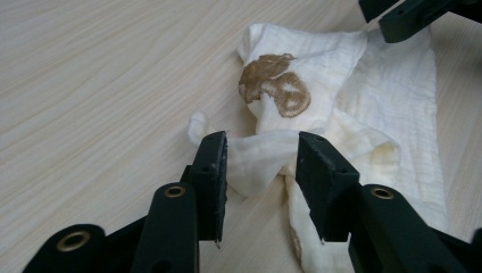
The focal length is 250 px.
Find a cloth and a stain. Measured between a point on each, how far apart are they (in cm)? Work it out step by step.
Cloth: at (340, 85), depth ≈ 15.7 cm
Stain: at (266, 79), depth ≈ 15.7 cm
Offset in the image plane ≈ 4.7 cm
Depth offset = 15.7 - 15.7 = 0.0 cm
Total distance = sqrt(offset in the image plane^2 + depth offset^2) = sqrt(4.7^2 + 0.0^2) = 4.7 cm
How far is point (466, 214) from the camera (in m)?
0.154
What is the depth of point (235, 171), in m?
0.121
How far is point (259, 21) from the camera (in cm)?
25.3
